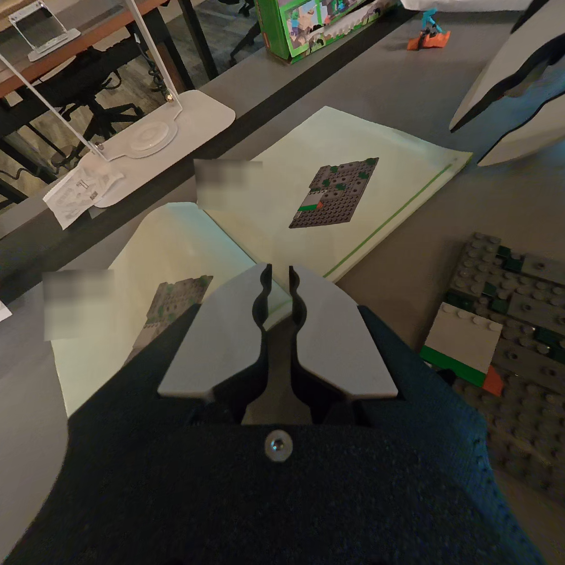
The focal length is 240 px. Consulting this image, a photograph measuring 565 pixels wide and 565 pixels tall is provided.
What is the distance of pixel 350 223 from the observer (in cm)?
20.3

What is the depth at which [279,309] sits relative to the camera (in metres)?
0.165

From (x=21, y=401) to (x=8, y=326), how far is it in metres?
0.094

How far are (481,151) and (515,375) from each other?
0.620 feet

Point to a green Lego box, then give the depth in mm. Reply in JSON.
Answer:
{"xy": [308, 24], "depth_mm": 336}

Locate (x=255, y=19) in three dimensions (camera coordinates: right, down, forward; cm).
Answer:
(-28.1, -274.3, 247.6)

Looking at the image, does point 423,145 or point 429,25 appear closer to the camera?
point 423,145

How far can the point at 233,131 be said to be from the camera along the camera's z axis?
12.44 inches

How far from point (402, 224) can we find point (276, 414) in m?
0.173

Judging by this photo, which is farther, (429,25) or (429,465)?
(429,25)

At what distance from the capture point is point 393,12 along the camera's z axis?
1.191 feet

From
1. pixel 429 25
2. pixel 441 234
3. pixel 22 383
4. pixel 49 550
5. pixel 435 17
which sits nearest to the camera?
pixel 49 550

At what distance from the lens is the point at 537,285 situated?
0.481 ft

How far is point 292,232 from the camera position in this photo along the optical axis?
0.213 m

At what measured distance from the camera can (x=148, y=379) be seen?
0.216 feet

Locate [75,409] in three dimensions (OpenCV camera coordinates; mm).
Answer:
(-162, 99, 186)

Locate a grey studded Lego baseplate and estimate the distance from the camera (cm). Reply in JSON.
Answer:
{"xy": [526, 321], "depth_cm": 13.9}

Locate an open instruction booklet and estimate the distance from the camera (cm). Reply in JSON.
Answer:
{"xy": [305, 195], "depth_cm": 23.0}

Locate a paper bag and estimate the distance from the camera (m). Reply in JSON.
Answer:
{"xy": [79, 192], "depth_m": 0.319}

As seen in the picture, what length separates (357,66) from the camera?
31.7 cm

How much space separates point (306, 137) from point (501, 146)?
0.178 meters
